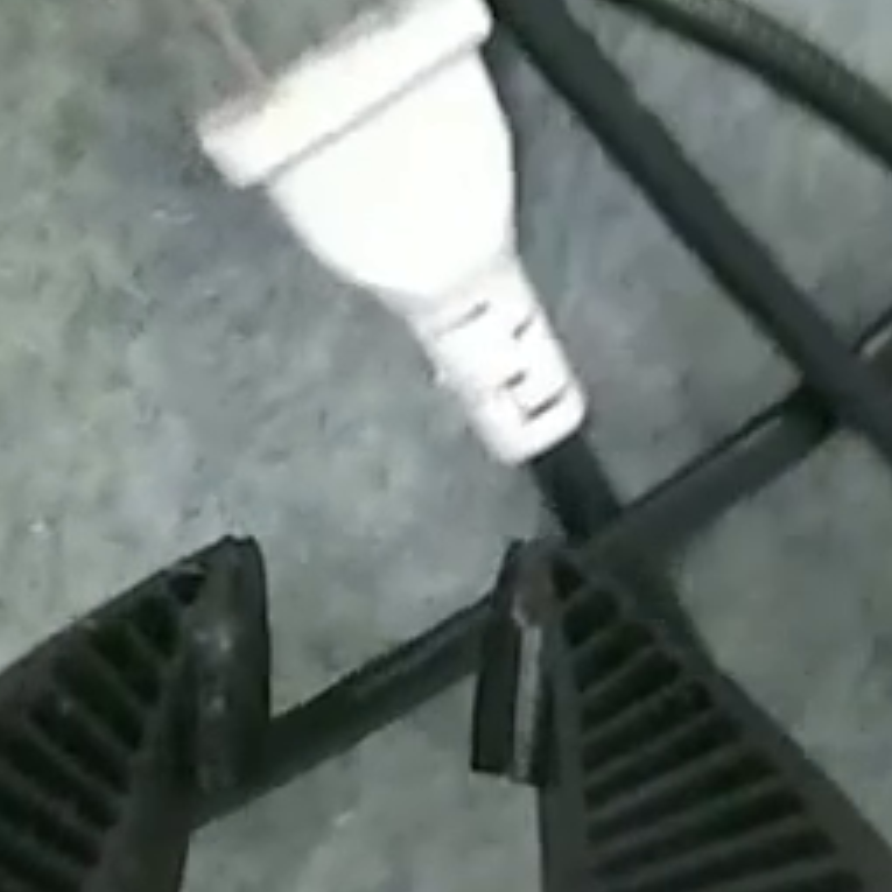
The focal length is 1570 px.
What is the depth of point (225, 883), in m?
0.14
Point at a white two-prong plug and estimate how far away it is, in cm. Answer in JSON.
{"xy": [376, 145], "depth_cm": 12.5}
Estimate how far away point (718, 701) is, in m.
0.11
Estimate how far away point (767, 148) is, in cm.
14.1
